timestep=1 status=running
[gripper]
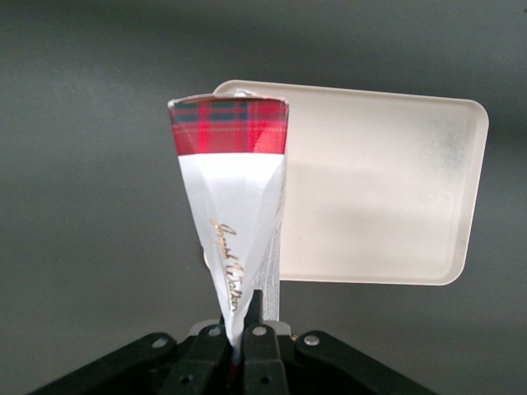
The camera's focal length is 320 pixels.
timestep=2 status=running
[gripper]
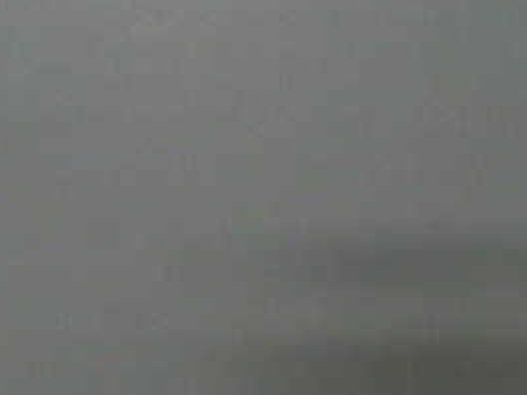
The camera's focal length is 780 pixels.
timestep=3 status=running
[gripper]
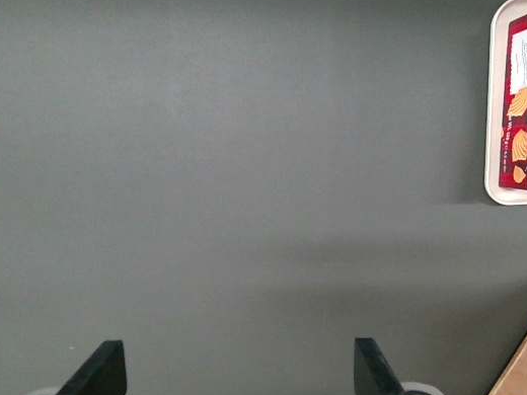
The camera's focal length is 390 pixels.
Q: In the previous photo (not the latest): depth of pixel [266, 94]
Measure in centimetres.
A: approximately 50.5 cm
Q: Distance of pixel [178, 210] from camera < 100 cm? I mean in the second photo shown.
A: yes
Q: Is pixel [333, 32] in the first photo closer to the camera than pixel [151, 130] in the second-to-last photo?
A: yes
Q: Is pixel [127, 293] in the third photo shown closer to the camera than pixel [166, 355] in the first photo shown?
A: no
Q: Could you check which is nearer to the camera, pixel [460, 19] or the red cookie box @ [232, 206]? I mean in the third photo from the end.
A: the red cookie box @ [232, 206]
